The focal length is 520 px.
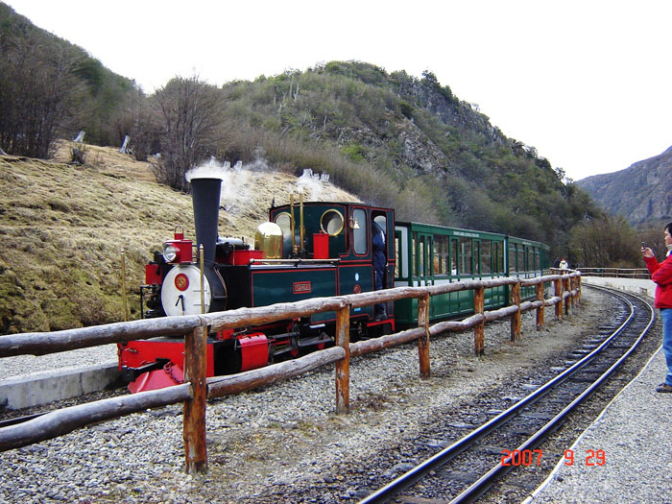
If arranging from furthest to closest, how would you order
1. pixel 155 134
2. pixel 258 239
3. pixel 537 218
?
pixel 537 218
pixel 155 134
pixel 258 239

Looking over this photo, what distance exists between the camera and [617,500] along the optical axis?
3.19 metres

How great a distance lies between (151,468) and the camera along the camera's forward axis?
3.82 m

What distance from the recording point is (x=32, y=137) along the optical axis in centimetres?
1625

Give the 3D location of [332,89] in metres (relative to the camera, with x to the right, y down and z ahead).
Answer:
(-0.41, -19.86, 63.34)

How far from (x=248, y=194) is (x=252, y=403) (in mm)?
16982

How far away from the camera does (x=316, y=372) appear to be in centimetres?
721

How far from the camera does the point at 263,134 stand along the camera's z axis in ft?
97.5

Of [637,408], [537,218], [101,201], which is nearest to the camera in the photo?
[637,408]

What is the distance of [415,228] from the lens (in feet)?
34.5

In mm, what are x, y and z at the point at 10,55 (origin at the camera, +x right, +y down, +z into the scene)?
(-10619, -6412, 16859)

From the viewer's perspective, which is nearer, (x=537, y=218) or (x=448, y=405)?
(x=448, y=405)

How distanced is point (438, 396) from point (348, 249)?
3.25 metres

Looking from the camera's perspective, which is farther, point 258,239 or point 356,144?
point 356,144

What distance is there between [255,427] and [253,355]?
1.39 m

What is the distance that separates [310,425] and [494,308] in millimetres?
10411

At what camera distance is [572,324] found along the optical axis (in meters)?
12.2

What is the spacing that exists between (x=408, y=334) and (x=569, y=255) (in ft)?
165

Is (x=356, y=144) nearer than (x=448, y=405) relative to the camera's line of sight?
No

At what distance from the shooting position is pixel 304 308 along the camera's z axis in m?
4.91

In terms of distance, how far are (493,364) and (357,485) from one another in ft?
15.3

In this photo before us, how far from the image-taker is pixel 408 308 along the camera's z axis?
33.7 ft

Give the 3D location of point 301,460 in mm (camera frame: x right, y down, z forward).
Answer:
(-266, 1626, 4039)
